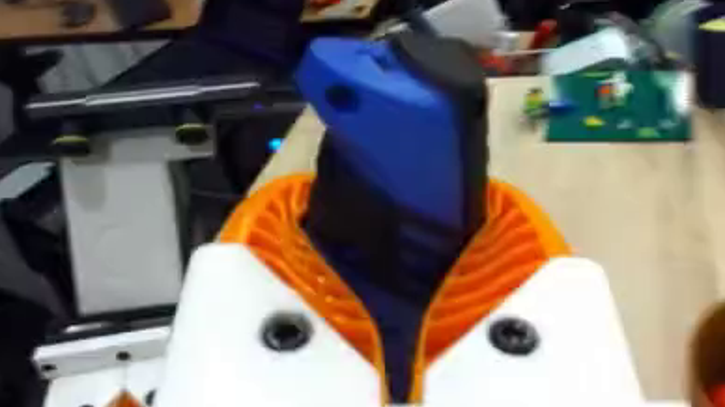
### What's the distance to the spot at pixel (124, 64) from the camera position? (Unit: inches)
122.3

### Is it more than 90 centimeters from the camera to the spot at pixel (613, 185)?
No

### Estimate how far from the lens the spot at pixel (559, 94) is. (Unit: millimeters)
859

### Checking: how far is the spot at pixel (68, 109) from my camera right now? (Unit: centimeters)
36.8

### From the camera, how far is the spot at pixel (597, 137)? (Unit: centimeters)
76.9

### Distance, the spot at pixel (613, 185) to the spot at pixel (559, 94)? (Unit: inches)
7.9

